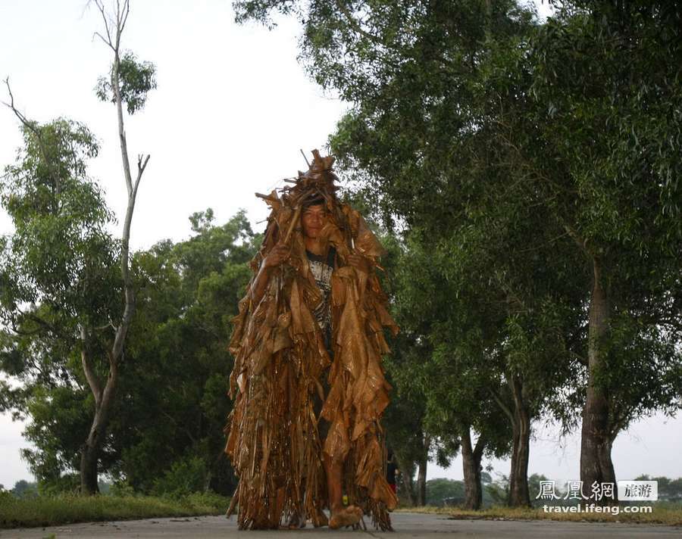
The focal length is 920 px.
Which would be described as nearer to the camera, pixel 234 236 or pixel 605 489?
pixel 605 489

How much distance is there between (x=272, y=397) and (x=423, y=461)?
96.7ft

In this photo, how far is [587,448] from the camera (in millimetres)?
18078

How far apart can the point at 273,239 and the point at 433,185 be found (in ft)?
37.9

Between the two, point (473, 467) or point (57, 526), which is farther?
point (473, 467)

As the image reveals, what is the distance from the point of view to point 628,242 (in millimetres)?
16062

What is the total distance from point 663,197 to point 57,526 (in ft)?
26.9

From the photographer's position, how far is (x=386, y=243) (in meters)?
32.8

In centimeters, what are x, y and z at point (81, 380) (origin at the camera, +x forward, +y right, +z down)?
(3622, -1024, 438)

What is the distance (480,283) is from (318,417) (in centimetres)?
1252

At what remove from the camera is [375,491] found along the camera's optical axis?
7773 millimetres

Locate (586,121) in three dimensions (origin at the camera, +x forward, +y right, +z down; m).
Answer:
(14.48, 3.88, -2.34)

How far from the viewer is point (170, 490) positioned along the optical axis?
1220 inches

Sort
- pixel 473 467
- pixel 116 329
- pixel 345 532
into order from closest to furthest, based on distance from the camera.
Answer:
1. pixel 345 532
2. pixel 116 329
3. pixel 473 467

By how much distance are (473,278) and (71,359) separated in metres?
13.8

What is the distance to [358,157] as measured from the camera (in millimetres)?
21172

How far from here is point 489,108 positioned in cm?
1700

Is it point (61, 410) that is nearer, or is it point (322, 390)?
point (322, 390)

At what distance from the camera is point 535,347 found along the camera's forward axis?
714 inches

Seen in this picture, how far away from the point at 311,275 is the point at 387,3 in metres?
12.9

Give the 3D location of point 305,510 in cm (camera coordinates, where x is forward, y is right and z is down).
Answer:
(786, -31, 207)

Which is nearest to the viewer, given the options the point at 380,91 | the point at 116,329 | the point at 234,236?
the point at 380,91

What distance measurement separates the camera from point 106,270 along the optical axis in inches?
907
